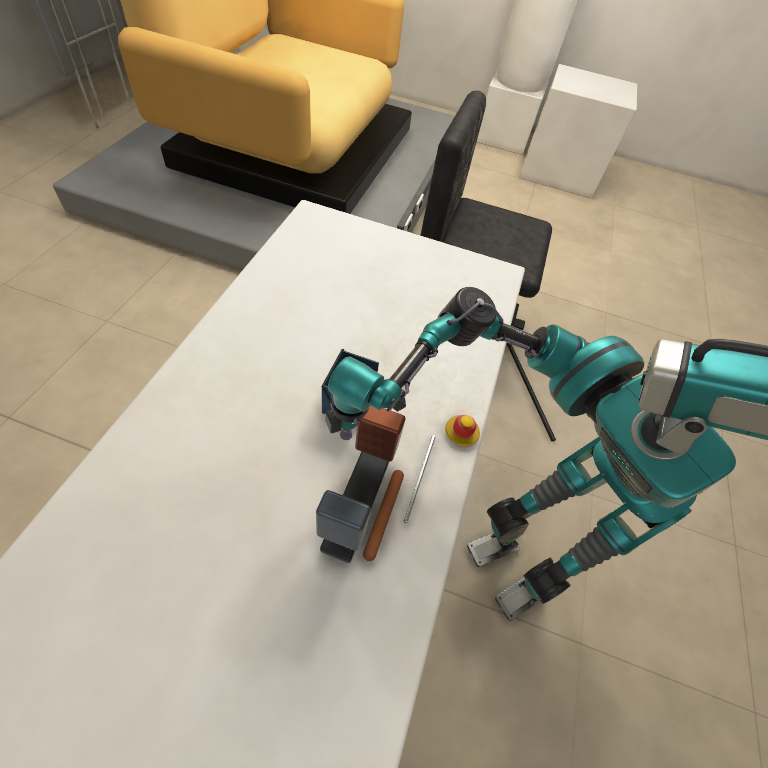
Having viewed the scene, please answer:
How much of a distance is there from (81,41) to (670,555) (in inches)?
171.00

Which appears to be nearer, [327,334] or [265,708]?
[265,708]

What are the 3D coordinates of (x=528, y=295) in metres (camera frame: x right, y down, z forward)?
(0.602, -0.369, 1.946)

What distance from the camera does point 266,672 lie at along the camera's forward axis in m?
0.852

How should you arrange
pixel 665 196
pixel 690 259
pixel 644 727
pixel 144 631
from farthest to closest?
pixel 665 196
pixel 690 259
pixel 644 727
pixel 144 631

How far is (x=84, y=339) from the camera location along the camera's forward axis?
220.4 centimetres

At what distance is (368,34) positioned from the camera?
9.850ft

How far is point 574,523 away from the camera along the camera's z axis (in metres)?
1.925

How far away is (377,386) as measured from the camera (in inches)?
30.26

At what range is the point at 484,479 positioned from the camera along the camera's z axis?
1.999 m

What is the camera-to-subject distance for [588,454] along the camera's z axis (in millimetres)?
1353

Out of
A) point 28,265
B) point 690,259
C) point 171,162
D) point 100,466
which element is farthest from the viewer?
point 690,259

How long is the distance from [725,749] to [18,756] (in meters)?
1.957

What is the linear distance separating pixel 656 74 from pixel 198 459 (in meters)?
4.119

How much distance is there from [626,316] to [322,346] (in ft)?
6.977

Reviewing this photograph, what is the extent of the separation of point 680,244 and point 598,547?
2806 mm

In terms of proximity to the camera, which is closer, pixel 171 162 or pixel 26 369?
pixel 26 369

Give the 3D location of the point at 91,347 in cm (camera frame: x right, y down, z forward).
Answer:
(-136.7, -17.1, 218.2)

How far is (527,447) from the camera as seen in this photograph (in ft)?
6.942

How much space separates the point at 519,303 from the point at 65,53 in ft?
10.440

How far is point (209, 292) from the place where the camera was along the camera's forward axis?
2.468 meters

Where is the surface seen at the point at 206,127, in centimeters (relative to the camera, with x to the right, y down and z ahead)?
(-87.2, -126.0, 229.4)

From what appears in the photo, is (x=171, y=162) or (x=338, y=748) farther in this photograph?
(x=171, y=162)
